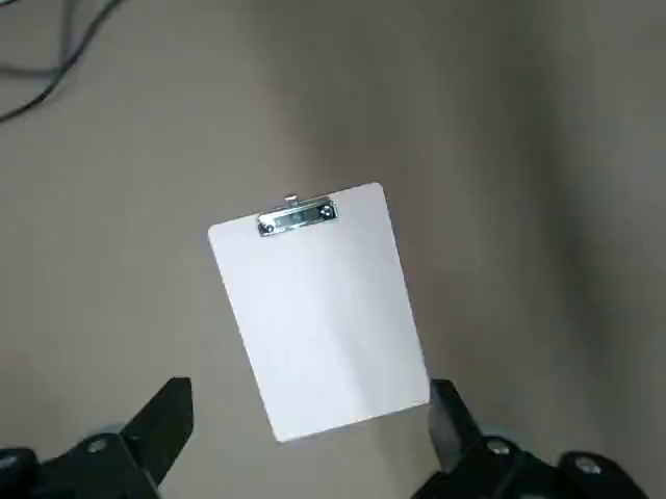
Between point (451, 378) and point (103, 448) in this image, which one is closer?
point (103, 448)

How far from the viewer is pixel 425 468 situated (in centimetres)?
57.7

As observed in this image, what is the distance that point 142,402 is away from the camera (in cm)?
53.3

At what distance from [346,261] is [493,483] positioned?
17.19 inches

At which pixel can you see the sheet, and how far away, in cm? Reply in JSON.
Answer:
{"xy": [316, 312], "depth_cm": 52.6}

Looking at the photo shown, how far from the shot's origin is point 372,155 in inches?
19.49

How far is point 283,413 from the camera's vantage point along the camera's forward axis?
54.9cm

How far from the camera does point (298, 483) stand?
0.570 meters

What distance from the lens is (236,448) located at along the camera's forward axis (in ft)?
1.818

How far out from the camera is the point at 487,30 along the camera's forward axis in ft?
1.563

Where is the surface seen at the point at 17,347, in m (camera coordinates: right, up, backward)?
(-0.405, -0.118, -0.510)

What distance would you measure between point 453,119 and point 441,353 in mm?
306

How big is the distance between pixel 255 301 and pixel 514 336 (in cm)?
35.2

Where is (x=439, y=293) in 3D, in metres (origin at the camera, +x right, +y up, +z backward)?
(0.138, -0.051, -0.532)

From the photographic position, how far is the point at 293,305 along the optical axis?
523 mm

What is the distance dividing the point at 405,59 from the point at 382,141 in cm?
9.9

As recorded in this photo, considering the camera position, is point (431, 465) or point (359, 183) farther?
point (431, 465)

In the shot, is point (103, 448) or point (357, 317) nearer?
point (103, 448)
